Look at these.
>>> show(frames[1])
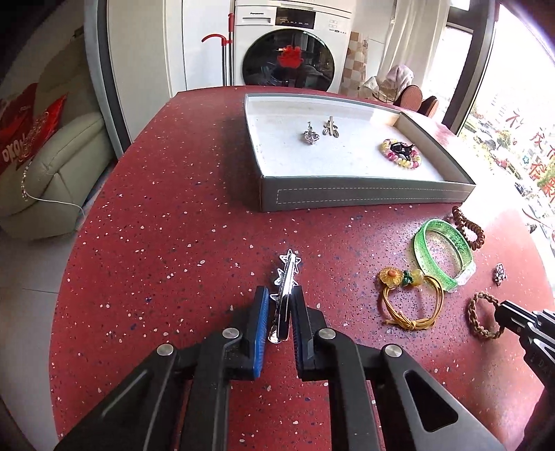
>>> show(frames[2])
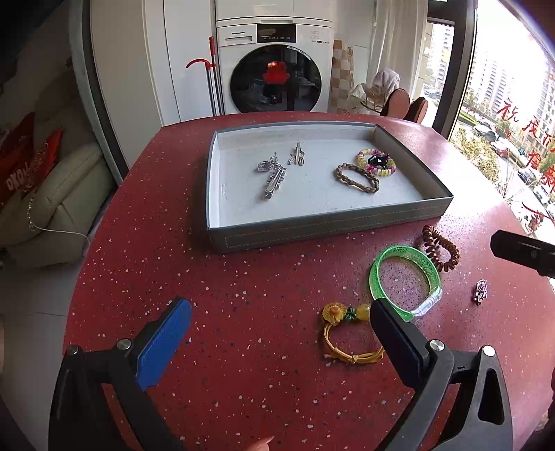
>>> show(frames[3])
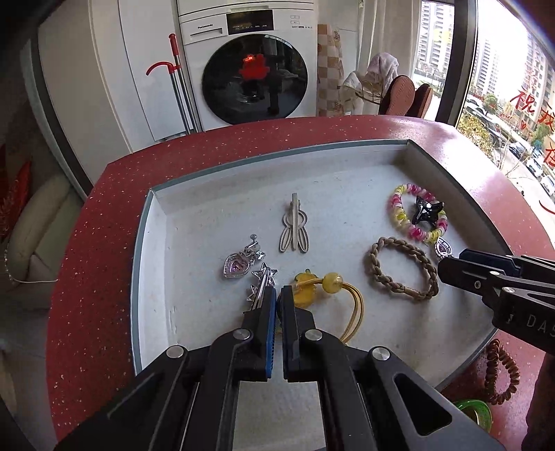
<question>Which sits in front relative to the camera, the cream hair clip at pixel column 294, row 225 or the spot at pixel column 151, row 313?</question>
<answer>The spot at pixel column 151, row 313</answer>
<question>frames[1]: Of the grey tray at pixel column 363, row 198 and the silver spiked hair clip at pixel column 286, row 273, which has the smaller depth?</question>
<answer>The silver spiked hair clip</answer>
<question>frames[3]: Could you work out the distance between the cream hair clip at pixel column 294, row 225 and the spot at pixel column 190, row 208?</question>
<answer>10.1cm</answer>
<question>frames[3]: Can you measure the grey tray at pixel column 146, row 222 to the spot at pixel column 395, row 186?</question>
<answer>23.9cm</answer>
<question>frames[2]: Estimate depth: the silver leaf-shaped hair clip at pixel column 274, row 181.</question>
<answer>25.1cm</answer>
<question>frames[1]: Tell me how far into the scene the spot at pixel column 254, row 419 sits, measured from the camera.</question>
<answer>9.0cm</answer>
